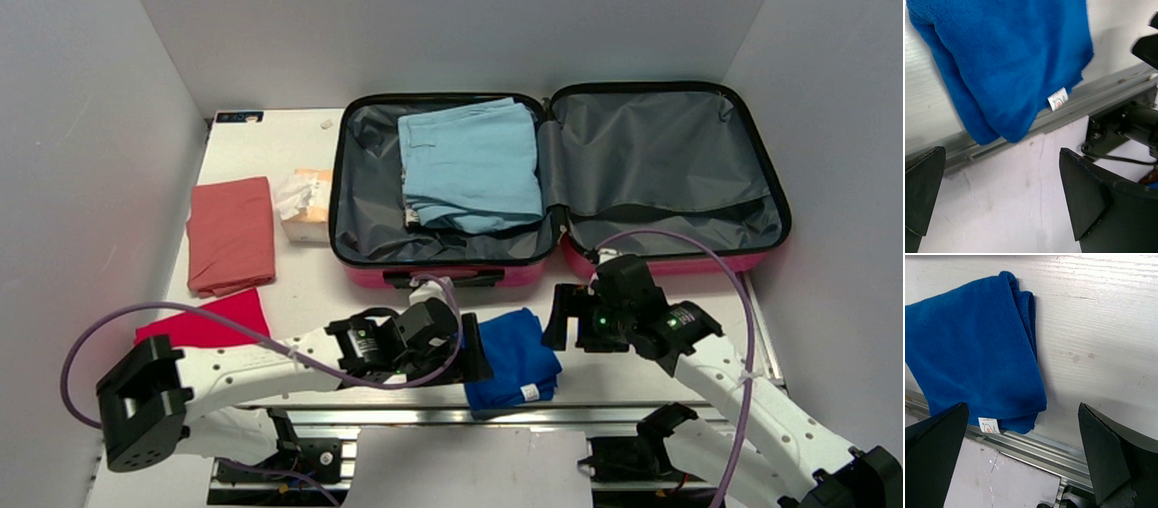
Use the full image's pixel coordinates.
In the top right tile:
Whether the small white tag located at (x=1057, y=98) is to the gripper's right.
yes
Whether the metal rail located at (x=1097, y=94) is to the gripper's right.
yes
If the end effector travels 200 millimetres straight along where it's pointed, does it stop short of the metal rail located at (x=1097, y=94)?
no
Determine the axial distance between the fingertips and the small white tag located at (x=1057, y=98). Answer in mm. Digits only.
89
